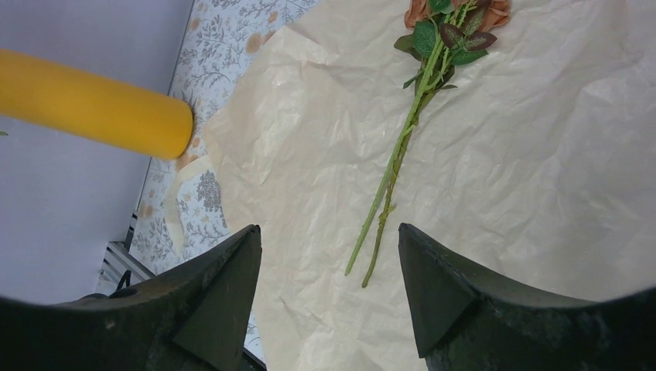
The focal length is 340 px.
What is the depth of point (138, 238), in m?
0.710
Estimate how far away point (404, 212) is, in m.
0.367
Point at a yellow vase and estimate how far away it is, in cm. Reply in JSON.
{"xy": [58, 97], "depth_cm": 48.2}
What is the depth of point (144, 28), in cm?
71.4
